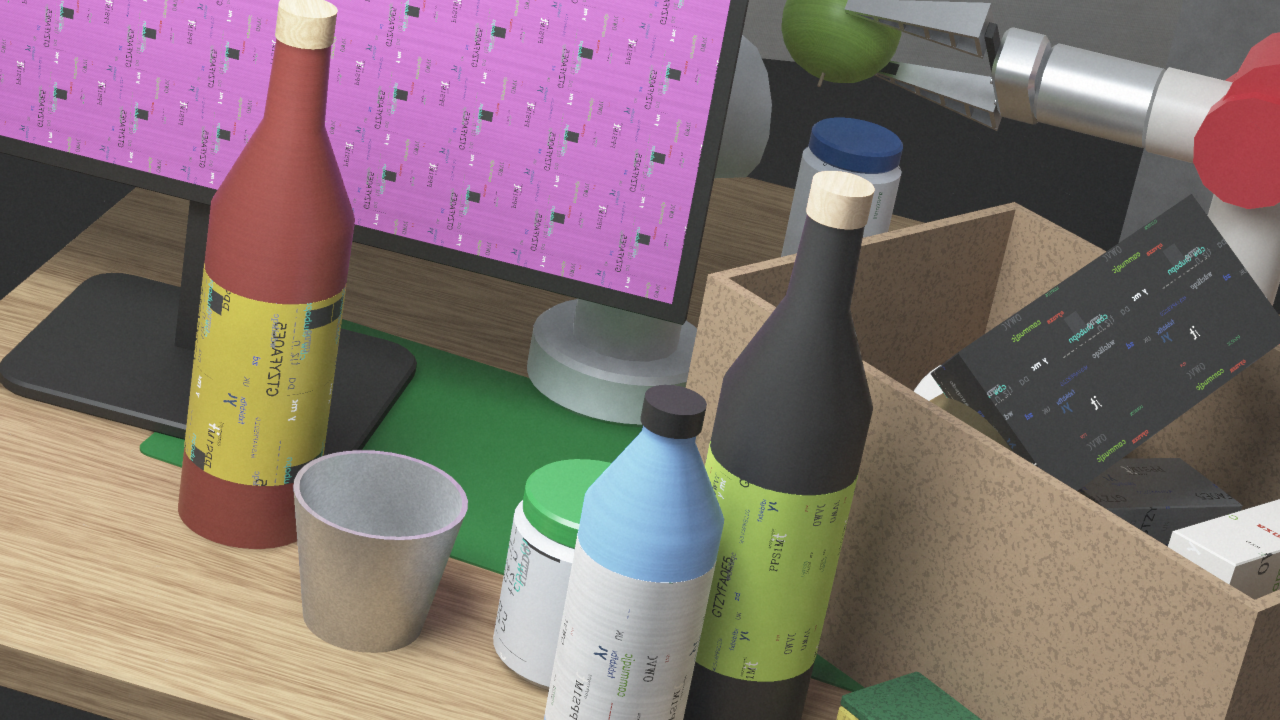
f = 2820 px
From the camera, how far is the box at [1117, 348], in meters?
1.48

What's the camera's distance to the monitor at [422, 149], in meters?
1.61

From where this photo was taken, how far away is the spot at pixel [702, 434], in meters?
1.58

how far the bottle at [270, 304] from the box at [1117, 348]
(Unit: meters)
0.44

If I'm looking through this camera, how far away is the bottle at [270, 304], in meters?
1.47

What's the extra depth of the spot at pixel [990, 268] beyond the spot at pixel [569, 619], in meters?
0.34

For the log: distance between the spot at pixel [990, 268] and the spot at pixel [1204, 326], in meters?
0.24

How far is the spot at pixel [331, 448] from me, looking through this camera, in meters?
1.63

